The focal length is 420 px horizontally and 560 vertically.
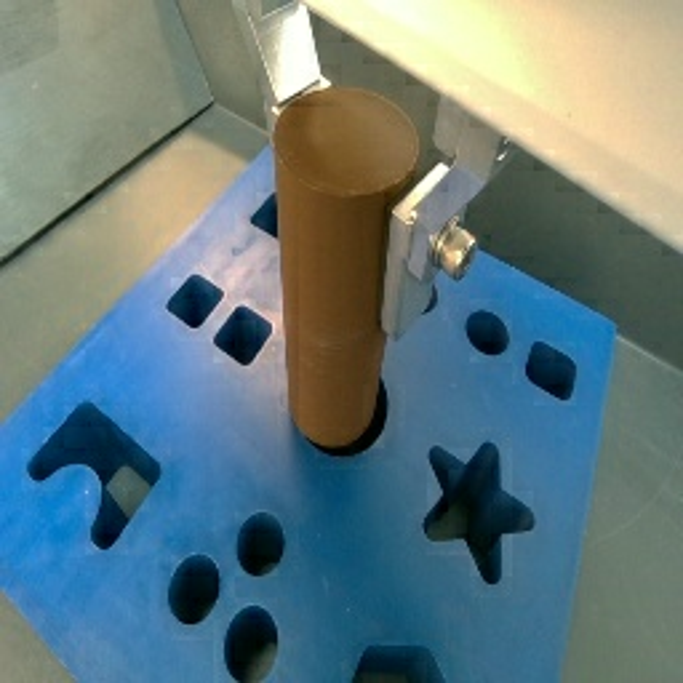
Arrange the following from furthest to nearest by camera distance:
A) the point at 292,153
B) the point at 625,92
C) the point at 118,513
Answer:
the point at 118,513 > the point at 292,153 > the point at 625,92

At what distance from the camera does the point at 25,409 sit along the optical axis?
7.28 inches

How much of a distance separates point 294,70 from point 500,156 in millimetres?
65

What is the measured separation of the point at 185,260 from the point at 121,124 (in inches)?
7.24

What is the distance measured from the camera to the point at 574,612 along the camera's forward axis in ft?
0.654

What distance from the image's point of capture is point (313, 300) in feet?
0.413

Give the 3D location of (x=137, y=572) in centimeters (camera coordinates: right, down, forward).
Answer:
(-7.3, 6.5, 15.4)

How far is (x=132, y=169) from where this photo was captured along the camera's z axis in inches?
13.83

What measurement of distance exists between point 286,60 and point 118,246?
0.235 m

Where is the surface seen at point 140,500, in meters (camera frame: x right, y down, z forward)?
(-0.101, 0.062, 0.216)

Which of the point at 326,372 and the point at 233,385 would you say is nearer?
the point at 326,372

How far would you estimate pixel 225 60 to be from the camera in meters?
0.377

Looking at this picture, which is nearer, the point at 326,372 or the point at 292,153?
the point at 292,153

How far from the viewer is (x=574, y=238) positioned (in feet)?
0.907

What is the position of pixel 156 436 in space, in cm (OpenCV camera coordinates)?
(-7.7, 3.1, 18.1)

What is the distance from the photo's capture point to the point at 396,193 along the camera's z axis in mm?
106

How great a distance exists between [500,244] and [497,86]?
0.823ft

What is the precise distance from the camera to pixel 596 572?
20.8 centimetres

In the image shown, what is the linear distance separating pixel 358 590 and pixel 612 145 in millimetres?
133

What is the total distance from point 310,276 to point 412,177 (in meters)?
0.035

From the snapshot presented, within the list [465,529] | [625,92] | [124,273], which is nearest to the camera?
[625,92]

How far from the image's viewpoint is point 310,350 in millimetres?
141
